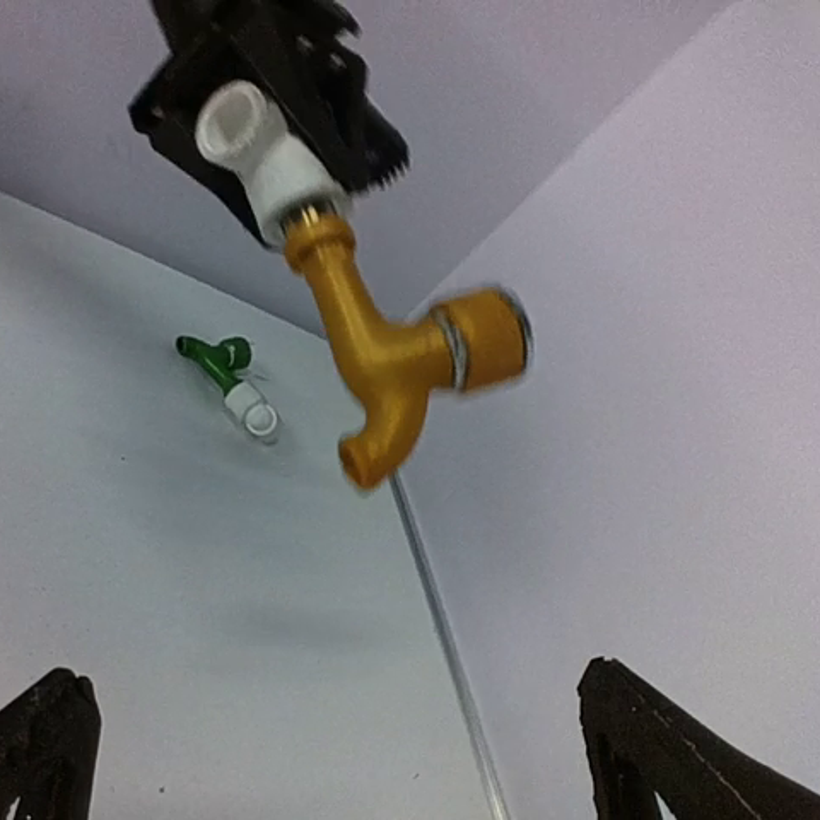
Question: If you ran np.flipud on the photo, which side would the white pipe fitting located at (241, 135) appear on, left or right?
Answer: left

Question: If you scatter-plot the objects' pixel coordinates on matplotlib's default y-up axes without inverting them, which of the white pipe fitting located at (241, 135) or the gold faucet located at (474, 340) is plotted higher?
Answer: the gold faucet

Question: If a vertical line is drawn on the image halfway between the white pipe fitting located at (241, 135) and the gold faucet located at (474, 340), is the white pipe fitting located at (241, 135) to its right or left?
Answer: left

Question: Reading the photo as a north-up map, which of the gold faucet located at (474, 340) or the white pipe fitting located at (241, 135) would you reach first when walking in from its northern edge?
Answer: the white pipe fitting

